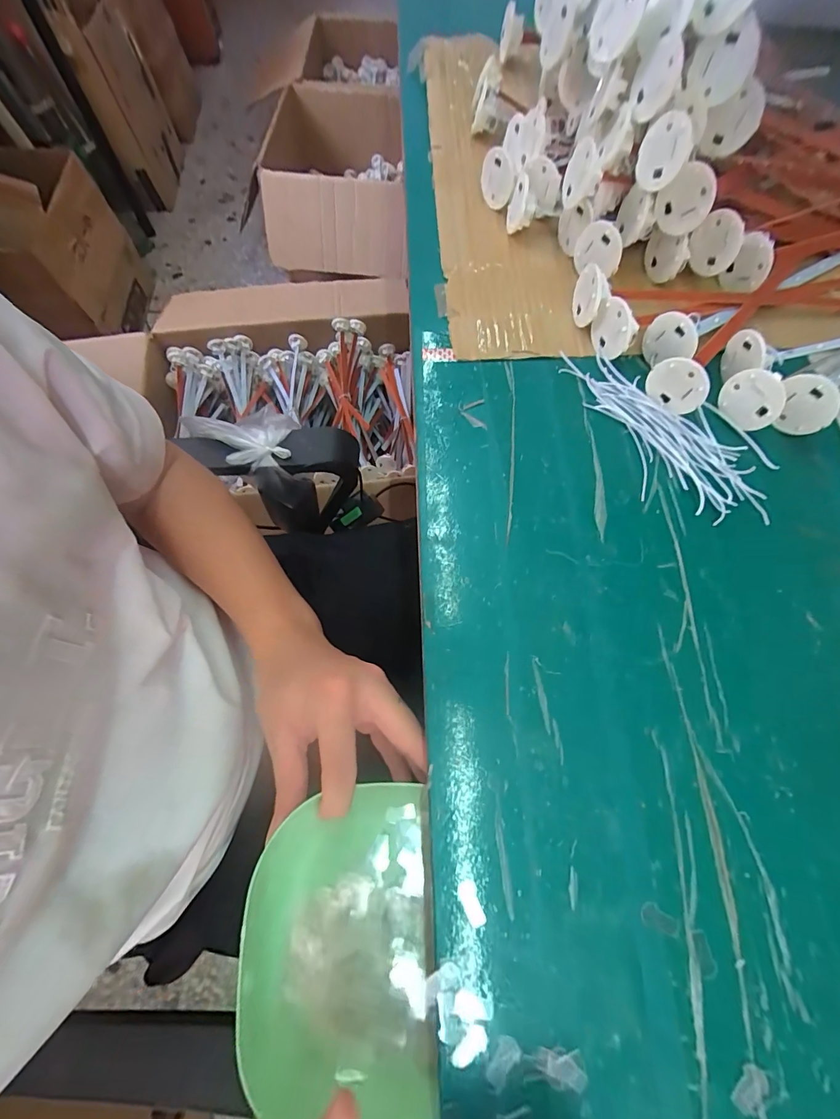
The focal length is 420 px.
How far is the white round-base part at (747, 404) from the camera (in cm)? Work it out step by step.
Endpoints: (717, 400), (785, 400)
True size: about 4.5 cm
Apparent size = 785 - 717 = 68 px
Depth = focal length * true size / apparent size = 420 * 4.5 / 68 = 27.8 cm
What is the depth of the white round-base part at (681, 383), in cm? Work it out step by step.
Endpoints: (644, 386), (710, 386)
True size: about 4.4 cm
Apparent size = 710 - 644 = 66 px
Depth = focal length * true size / apparent size = 420 * 4.4 / 66 = 28.0 cm
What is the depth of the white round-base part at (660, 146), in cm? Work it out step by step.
Endpoints: (684, 111), (644, 191)
True size: about 5.9 cm
Apparent size = sqrt((684 - 644)^2 + (191 - 111)^2) = 89 px
Depth = focal length * true size / apparent size = 420 * 5.9 / 89 = 27.8 cm
